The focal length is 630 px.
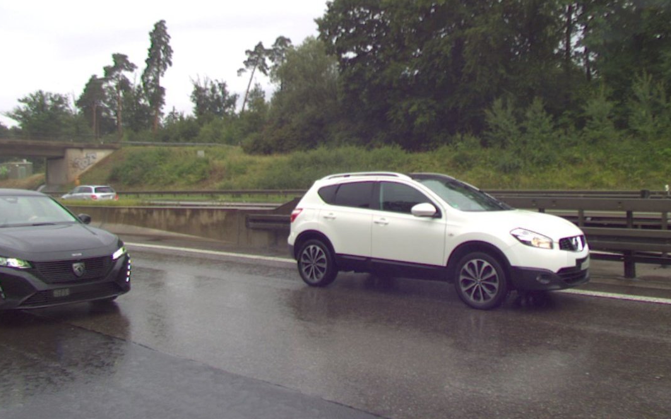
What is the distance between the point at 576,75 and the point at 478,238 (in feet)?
136

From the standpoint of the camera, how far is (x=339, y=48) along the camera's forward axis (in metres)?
53.5

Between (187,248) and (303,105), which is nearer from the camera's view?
(187,248)

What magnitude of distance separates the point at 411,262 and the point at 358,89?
154ft

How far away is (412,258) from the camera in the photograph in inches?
314

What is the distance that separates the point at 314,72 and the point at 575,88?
28.6m

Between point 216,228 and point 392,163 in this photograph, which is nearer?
point 216,228

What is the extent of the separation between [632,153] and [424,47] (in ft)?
76.0

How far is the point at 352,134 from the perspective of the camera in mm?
61060

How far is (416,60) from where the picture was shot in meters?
48.6

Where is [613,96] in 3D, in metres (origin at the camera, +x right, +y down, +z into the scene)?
(19.25, -7.62, 43.56)

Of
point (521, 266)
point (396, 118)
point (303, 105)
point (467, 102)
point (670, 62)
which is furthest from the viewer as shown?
point (303, 105)

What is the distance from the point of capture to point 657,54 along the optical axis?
44.9 metres

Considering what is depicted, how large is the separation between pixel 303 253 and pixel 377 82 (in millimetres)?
44635

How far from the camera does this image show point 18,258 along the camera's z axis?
6874 mm

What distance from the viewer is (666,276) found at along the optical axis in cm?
971

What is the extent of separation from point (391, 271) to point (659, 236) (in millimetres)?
3972

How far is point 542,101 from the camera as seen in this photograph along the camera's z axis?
1841 inches

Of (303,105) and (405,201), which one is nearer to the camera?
(405,201)

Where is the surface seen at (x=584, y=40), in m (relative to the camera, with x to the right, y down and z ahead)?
(17.21, -11.31, 43.10)

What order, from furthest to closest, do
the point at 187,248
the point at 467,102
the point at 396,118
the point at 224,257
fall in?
the point at 396,118 → the point at 467,102 → the point at 187,248 → the point at 224,257

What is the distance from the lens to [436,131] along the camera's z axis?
50.5 meters

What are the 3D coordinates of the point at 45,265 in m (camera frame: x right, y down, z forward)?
(-3.27, 0.61, 7.10)
